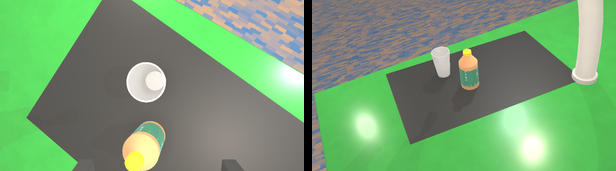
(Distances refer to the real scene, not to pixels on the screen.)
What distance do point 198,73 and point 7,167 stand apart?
0.572 m

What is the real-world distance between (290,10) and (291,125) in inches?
39.92

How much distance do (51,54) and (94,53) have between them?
0.115m

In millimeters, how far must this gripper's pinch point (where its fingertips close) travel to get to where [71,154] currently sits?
453

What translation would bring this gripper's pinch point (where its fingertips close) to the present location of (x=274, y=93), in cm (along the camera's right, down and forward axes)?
(25.5, -3.6, 29.3)

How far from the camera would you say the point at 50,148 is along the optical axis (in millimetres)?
519

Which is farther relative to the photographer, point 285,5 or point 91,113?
point 285,5

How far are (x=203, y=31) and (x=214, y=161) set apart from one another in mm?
292

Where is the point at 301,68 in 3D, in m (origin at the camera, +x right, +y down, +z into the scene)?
(0.857, -0.094, 1.138)

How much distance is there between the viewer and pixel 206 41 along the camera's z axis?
0.438m

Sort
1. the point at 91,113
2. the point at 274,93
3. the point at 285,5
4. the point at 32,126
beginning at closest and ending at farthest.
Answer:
the point at 274,93, the point at 91,113, the point at 32,126, the point at 285,5

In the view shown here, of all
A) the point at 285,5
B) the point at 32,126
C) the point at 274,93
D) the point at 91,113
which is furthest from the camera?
the point at 285,5

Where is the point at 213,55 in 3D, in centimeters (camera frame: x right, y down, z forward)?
(13.6, -6.6, 43.7)

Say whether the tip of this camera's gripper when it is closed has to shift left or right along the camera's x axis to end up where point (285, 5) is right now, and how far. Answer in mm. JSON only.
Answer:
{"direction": "right", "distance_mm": 763}

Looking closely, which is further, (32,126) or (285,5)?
(285,5)

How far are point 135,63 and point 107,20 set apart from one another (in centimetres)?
12.4

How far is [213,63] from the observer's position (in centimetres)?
43.6

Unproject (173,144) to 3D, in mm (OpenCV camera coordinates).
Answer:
(49, 139, 461)

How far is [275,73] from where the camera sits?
0.417 metres

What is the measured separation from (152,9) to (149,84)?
173mm

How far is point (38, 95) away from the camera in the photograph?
51.8 cm

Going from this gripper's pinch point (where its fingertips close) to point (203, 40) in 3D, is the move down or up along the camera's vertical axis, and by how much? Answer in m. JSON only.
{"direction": "up", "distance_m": 0.151}

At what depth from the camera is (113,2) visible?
1.541ft

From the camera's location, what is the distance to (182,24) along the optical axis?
0.445 metres

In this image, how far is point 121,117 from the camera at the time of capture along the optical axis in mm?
480

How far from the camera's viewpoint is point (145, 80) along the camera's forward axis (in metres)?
0.457
